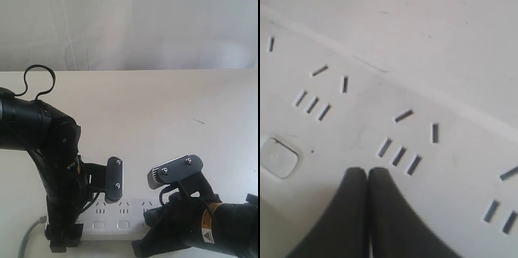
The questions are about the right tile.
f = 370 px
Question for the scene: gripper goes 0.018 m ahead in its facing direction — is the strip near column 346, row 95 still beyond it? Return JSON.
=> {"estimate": true}
